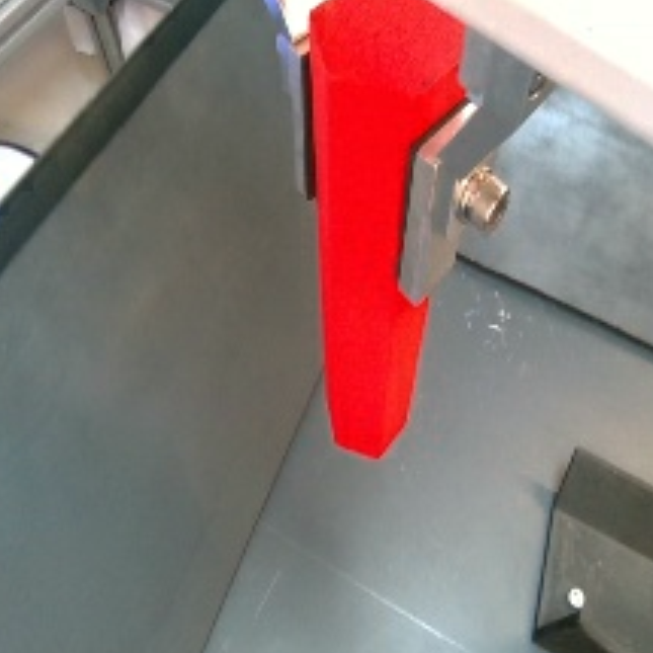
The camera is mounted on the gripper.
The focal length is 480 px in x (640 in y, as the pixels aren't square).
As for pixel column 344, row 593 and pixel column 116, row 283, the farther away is pixel column 344, row 593.
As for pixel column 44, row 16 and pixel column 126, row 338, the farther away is pixel column 44, row 16.
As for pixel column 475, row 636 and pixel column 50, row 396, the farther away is pixel column 475, row 636.
